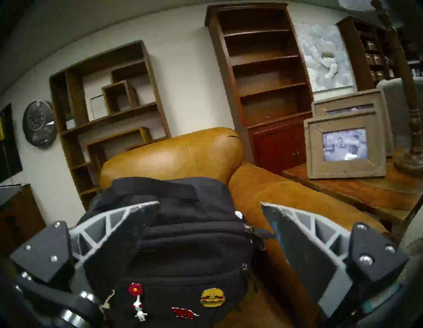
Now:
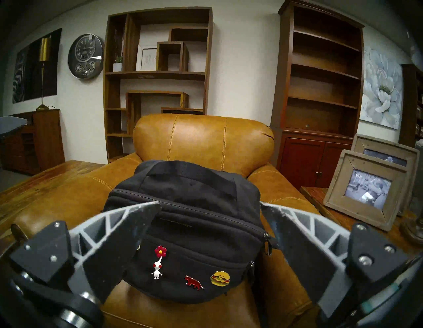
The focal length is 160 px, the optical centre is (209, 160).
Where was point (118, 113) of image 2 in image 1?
[85, 169]
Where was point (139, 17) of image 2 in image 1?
[78, 70]
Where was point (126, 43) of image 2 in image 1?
[72, 98]
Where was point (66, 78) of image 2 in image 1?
[27, 151]
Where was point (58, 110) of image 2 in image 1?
[28, 185]
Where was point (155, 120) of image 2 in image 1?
[118, 161]
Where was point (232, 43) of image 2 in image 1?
[173, 67]
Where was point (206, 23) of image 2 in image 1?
[141, 56]
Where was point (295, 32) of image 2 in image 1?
[225, 36]
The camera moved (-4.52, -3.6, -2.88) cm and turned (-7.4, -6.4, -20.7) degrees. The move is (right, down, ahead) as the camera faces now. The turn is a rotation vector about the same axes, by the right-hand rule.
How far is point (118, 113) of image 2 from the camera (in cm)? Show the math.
In image 1: (85, 169)
Lens distortion: too large to triangulate
Depth by eye: about 186.6 cm
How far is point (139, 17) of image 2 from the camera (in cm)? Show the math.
In image 1: (78, 70)
Lens distortion: too large to triangulate
Depth by eye: about 141.0 cm
